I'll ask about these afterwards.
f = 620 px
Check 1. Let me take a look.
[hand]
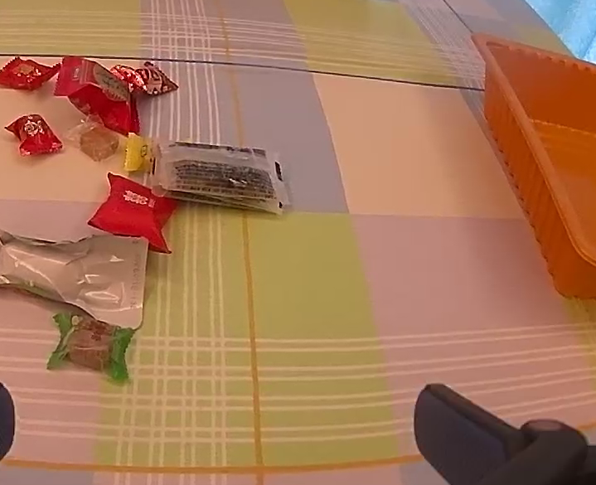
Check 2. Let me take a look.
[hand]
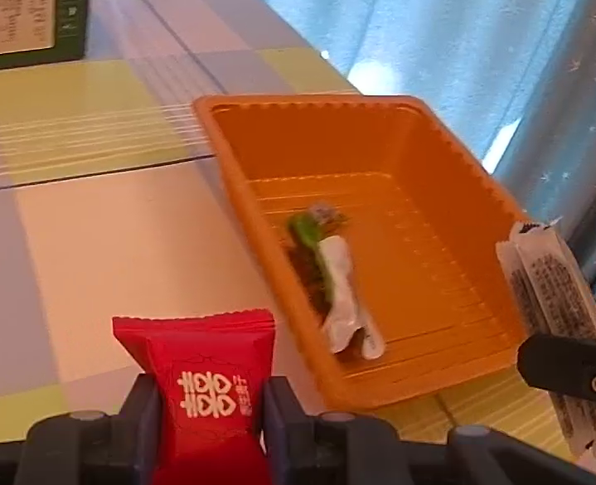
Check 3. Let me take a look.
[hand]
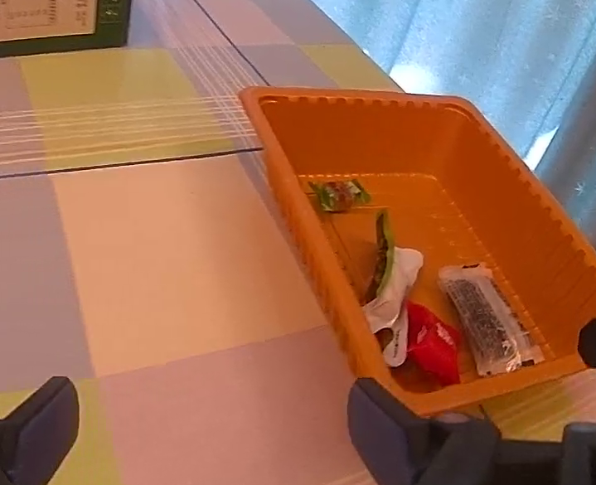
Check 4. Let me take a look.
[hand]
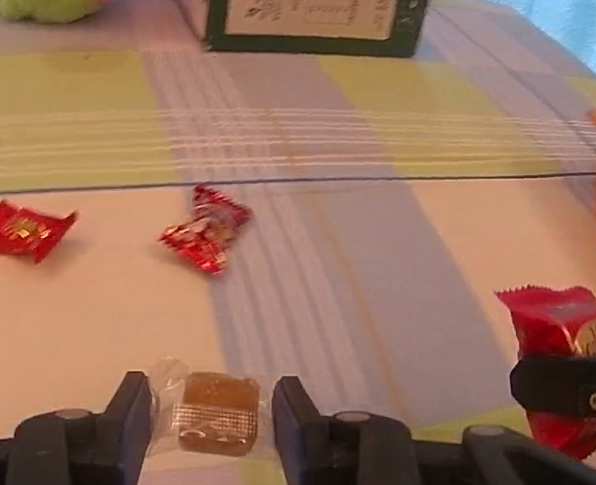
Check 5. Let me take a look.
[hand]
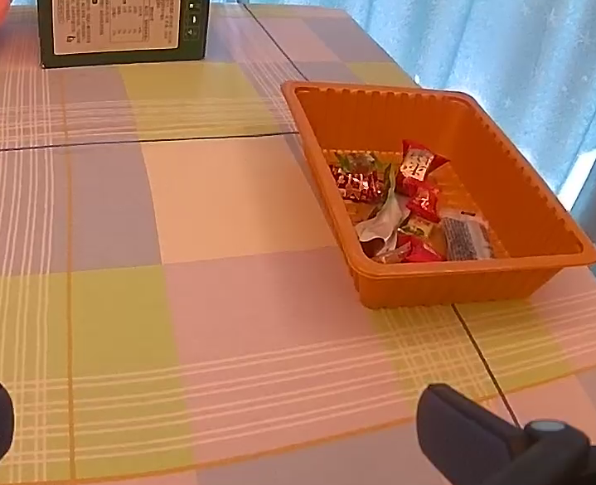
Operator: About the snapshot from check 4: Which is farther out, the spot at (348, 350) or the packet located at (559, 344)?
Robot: the spot at (348, 350)
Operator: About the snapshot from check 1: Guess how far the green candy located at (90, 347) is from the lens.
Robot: 0.290 m
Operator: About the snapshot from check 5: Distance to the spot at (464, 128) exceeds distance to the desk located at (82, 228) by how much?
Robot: 0.153 m
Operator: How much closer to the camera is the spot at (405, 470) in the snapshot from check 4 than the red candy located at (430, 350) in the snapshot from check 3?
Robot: 0.270 m
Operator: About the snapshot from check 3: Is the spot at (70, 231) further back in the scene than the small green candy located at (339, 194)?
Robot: no
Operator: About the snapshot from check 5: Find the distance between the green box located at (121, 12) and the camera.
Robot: 0.671 m
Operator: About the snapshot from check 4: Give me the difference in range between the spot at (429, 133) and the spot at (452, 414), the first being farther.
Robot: 0.188 m
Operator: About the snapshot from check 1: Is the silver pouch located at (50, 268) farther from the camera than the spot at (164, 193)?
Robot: no
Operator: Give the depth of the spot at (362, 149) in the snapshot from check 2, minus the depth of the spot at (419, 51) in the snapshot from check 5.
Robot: -0.557 m
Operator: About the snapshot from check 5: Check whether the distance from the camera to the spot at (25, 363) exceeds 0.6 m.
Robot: no
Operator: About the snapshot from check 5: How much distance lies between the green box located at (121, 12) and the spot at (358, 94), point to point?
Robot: 0.297 m
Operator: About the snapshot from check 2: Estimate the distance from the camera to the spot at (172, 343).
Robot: 0.151 m
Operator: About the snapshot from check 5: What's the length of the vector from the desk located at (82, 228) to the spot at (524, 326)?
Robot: 0.370 m
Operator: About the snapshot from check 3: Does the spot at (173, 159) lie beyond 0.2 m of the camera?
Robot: yes
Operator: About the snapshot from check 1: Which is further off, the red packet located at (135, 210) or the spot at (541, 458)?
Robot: the red packet located at (135, 210)
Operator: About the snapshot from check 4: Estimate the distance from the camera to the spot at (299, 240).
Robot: 0.341 m
